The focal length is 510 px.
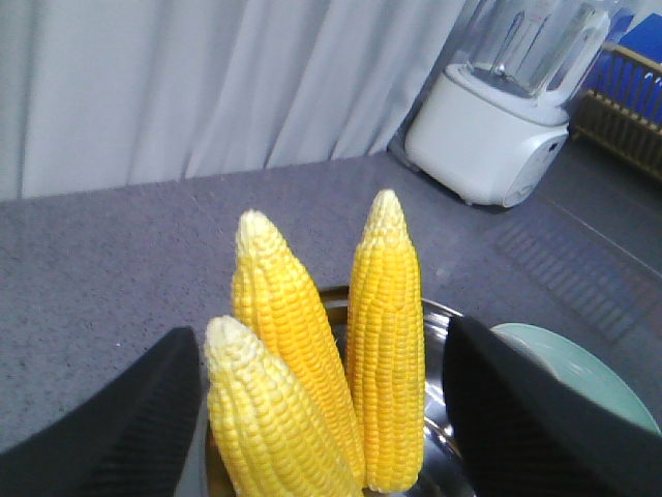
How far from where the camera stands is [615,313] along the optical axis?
71.9cm

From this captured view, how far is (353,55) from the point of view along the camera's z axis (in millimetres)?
702

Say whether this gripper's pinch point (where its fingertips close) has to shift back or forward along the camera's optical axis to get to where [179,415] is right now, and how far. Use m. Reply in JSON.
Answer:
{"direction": "back", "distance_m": 0.019}

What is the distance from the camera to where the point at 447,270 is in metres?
0.66

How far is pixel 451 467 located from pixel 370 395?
0.10 meters

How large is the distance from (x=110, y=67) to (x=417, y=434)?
0.40m

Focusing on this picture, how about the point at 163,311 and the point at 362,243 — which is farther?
the point at 163,311

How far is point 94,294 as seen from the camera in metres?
0.44

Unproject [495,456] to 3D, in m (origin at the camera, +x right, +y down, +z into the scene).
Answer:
(0.031, 0.041, 0.092)

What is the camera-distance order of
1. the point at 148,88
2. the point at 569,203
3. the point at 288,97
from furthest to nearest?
the point at 569,203 → the point at 288,97 → the point at 148,88

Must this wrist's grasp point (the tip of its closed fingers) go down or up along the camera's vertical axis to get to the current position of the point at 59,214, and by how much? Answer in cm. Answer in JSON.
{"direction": "up", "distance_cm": 4.1}

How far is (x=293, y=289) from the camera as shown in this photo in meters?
0.23

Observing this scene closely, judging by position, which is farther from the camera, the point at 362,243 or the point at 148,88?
the point at 148,88

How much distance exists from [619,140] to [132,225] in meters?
1.20

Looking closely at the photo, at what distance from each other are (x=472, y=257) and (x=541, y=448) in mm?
661

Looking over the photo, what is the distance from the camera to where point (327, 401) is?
0.817 feet

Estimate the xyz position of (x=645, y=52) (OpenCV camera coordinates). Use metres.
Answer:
(0.771, -0.410, 1.217)

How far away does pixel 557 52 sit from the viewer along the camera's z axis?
76.6 cm

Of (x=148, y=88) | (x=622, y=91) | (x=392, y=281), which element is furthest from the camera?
(x=622, y=91)

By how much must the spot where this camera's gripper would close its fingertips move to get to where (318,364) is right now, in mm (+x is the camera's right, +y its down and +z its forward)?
(-1, 35, 120)

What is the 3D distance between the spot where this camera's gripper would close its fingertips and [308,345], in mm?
119

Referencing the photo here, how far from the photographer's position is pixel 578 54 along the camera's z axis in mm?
775

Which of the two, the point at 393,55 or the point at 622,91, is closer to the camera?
the point at 393,55

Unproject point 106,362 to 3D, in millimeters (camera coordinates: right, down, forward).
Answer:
(-162, 104, 391)

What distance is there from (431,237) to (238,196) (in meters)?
0.28

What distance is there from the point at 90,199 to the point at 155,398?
19.58 inches

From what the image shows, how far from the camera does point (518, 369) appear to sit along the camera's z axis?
0.305 ft
